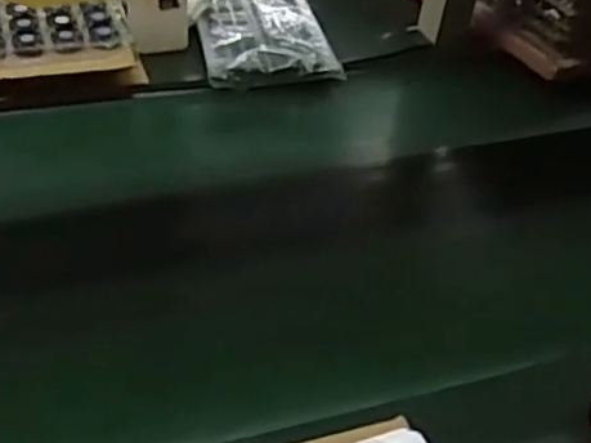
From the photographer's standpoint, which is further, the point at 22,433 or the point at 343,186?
the point at 343,186

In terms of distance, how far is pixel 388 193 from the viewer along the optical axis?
87.5 cm

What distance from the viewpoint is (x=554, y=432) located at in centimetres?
50.8

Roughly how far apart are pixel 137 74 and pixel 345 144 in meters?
0.234

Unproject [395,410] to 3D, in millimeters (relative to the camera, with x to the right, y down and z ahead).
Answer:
(64, 121, 518)

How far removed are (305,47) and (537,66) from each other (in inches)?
9.76

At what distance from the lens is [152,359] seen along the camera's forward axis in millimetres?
700

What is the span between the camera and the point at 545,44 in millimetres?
858

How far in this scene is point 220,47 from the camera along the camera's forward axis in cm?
81.3

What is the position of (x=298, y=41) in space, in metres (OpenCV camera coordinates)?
(0.003, -0.192, 0.843)

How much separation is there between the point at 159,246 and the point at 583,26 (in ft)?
1.567

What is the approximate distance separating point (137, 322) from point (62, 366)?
0.247 feet

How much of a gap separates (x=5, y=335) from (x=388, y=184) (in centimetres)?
43.3

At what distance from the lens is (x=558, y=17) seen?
0.827 metres

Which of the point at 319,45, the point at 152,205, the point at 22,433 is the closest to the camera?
the point at 22,433

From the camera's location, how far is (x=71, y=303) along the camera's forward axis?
0.671 metres

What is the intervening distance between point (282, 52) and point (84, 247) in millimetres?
299

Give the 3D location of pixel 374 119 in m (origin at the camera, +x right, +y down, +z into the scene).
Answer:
(0.087, -0.114, 0.886)

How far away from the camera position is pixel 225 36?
85.3 cm

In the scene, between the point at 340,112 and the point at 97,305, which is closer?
the point at 97,305

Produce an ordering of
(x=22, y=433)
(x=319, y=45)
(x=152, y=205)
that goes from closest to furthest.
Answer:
(x=22, y=433) → (x=152, y=205) → (x=319, y=45)

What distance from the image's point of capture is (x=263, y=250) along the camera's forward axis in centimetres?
78.3
